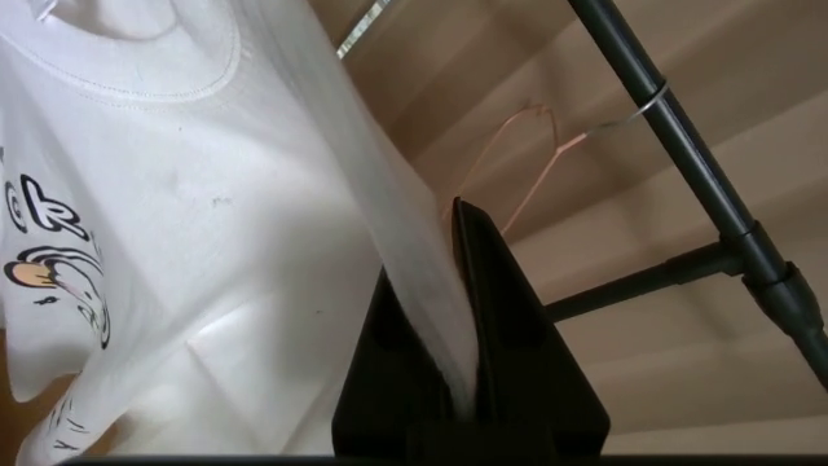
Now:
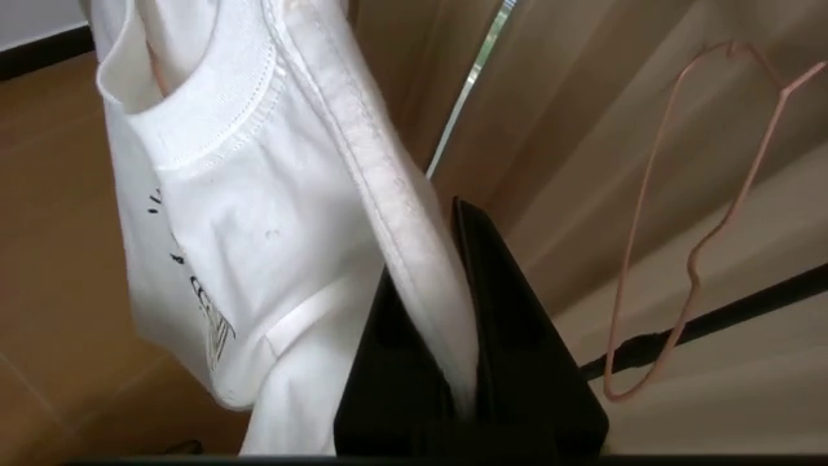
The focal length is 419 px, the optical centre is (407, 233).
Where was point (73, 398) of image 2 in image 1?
out of view
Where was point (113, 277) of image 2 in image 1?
out of view
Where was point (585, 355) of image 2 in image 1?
hidden
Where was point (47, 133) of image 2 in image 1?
out of view
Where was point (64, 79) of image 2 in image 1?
out of view
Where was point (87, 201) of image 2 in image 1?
out of view
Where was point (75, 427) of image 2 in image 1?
out of view
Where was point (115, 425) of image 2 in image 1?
out of view
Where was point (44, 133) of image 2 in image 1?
out of view
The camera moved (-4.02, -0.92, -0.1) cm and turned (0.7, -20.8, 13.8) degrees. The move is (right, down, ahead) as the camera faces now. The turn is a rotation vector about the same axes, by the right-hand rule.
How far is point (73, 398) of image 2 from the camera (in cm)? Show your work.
Same point in image 1: out of view, so can't triangulate
Depth by eye ~ 97.5 cm
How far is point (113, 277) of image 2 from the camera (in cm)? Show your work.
Same point in image 1: out of view, so can't triangulate
Depth by eye ~ 113.5 cm
